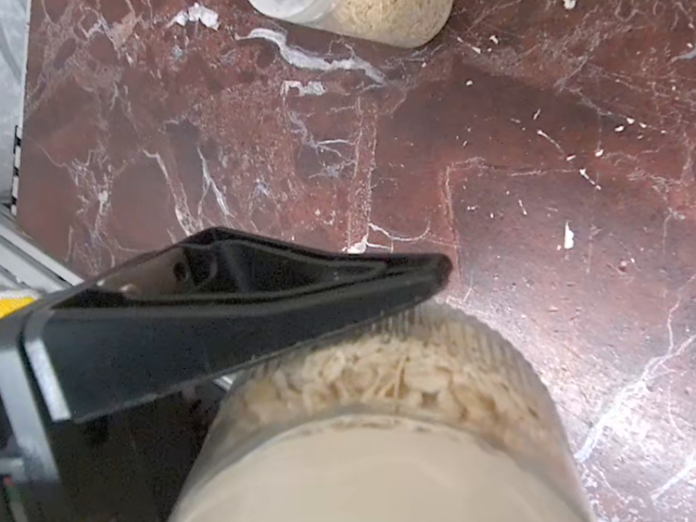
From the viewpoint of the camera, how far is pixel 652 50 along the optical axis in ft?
0.96

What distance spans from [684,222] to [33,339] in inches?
11.24

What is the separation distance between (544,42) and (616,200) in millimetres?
86

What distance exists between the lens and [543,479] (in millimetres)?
98

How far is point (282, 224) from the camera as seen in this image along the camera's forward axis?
0.44 m

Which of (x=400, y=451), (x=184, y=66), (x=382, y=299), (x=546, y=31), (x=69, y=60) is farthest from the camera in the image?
(x=69, y=60)

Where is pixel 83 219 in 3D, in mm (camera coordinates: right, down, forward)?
(-237, -37, 571)

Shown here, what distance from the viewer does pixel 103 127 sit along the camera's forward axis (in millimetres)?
536

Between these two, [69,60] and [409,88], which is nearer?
[409,88]

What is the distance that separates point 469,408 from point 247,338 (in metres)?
0.04

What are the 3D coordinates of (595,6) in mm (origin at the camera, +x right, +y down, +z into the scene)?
(125, -120, 303)

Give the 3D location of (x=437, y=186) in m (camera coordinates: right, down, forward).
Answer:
(0.054, -0.042, 0.368)

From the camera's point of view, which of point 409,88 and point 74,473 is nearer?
point 74,473

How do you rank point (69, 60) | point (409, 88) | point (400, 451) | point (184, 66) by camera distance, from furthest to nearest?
point (69, 60) > point (184, 66) > point (409, 88) > point (400, 451)

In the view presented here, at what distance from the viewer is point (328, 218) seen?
0.42 meters

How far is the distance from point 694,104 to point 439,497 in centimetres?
27.1

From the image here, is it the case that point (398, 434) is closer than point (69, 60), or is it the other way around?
point (398, 434)

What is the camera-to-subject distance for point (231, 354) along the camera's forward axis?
119mm

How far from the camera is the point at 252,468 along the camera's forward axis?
9.4cm

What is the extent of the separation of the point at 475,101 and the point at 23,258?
49.6 cm

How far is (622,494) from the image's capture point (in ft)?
1.11

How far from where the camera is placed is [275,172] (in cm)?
43.7

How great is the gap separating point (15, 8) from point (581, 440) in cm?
64.7
